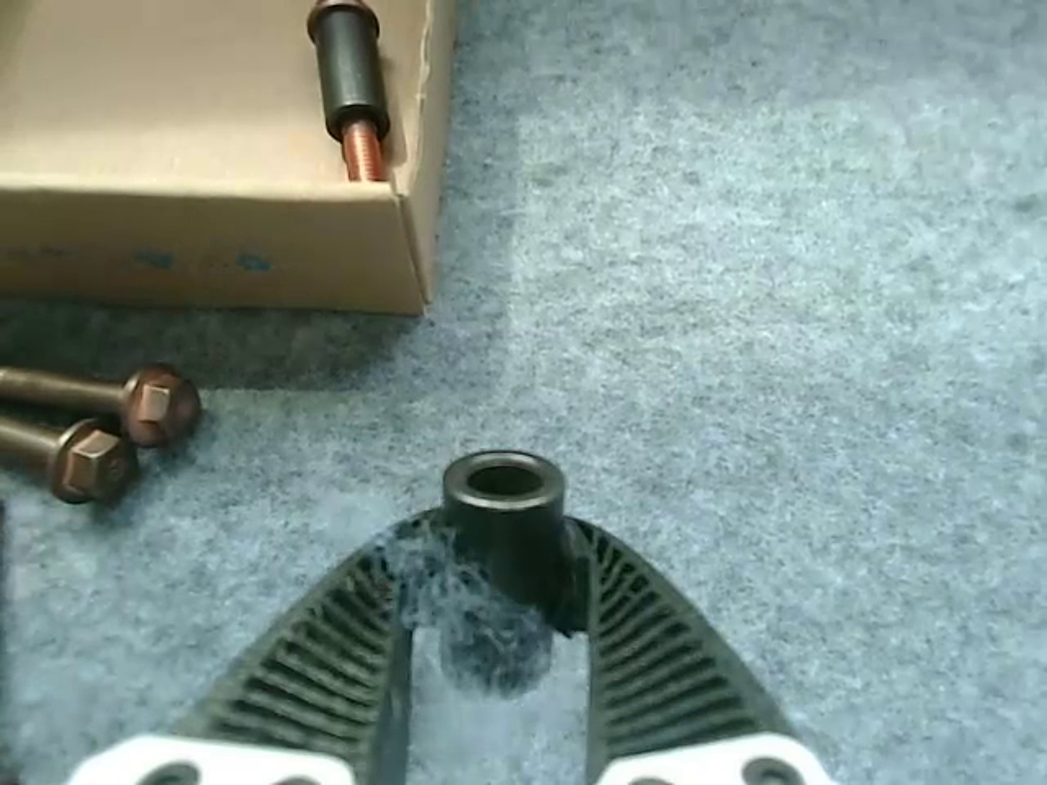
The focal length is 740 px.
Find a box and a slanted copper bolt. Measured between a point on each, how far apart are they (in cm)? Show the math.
Box: at (175, 183), depth ≈ 15.2 cm
Slanted copper bolt: at (344, 25), depth ≈ 21.2 cm
Offset in the image plane ≈ 6.5 cm
Depth offset = 21.2 - 15.2 = 6.0 cm
Straight-line distance = √(offset in the image plane² + depth offset²) = √(6.5² + 6.0²) = 8.8 cm
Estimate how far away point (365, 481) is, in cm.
18.3
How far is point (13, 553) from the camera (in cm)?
17.5
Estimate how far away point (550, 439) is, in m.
0.189
